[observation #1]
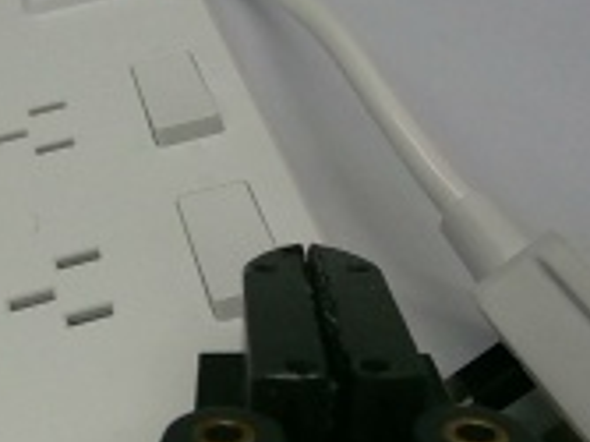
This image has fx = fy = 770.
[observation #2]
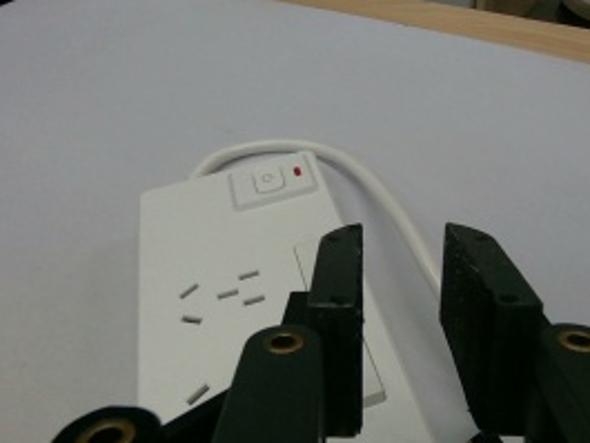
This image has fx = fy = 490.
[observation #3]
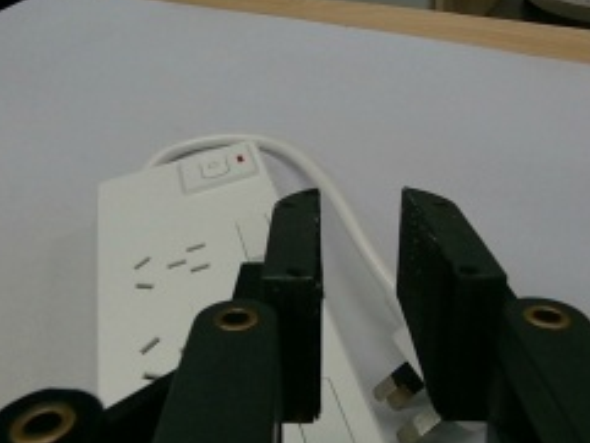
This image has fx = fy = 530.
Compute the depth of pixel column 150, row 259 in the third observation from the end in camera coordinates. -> 0.130 metres.
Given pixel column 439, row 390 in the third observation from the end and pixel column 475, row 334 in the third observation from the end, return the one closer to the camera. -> Pixel column 439, row 390 in the third observation from the end.
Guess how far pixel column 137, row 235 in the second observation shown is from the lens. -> 0.256 metres.
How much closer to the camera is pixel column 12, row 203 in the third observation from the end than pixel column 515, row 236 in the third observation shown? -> 0.099 metres.
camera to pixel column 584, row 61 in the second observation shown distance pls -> 0.325 metres.
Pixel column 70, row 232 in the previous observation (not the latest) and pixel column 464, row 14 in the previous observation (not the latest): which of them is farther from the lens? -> Pixel column 464, row 14 in the previous observation (not the latest).
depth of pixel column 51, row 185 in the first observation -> 0.143 metres.
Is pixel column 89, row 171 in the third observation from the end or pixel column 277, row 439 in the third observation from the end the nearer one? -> Pixel column 277, row 439 in the third observation from the end.
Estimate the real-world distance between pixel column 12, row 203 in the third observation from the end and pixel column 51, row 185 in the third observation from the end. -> 0.008 metres.
